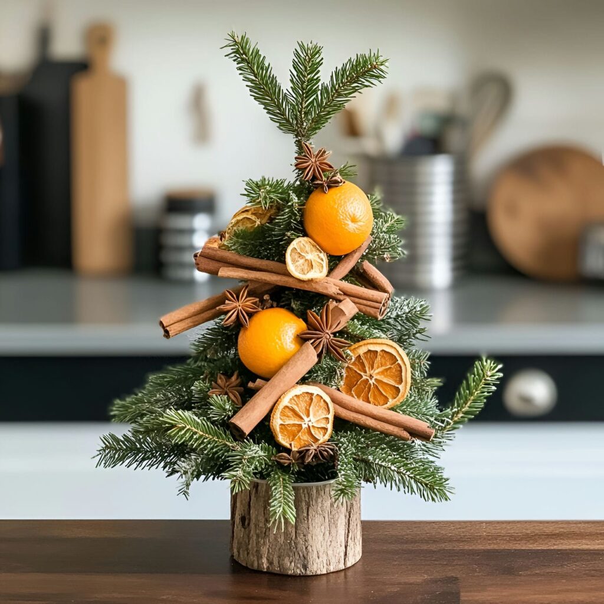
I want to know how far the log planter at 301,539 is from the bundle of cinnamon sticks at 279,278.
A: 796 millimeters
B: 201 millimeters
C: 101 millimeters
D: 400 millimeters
B: 201 millimeters
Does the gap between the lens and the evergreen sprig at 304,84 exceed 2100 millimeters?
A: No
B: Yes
A: No
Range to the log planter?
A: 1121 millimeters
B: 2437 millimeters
A: 1121 millimeters
